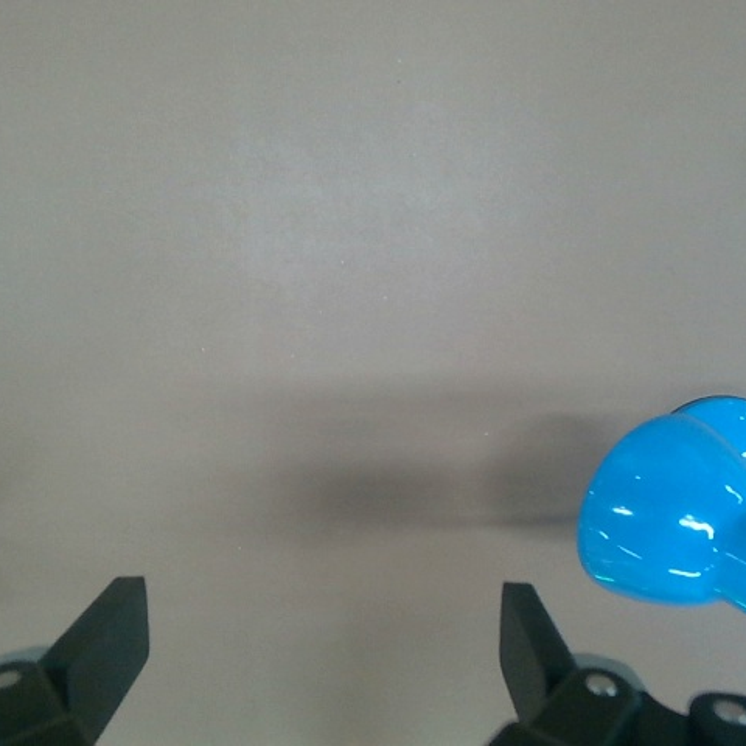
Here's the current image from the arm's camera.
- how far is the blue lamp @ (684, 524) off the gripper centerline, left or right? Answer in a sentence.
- The left-right offset of the blue lamp @ (684, 524) with respect to the end effector is 18.0 cm to the right.
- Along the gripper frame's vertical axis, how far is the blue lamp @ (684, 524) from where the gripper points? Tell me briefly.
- It's 3.7 cm down.
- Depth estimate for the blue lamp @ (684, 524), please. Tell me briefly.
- The blue lamp @ (684, 524) is at a depth of 31.7 cm.
